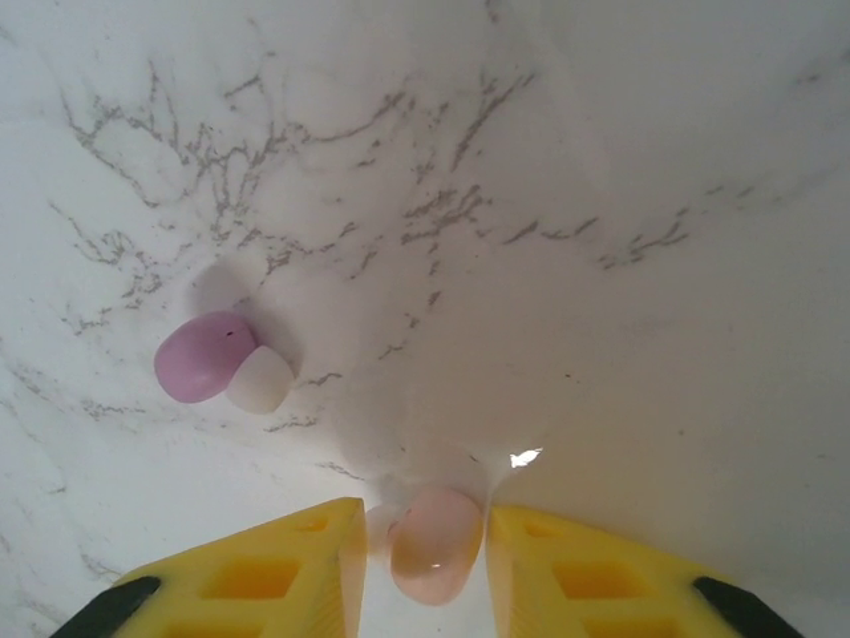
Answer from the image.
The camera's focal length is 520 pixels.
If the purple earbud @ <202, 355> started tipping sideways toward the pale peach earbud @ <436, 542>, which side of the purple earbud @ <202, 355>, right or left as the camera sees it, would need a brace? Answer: right
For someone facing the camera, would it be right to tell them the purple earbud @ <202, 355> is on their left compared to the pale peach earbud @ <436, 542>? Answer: no
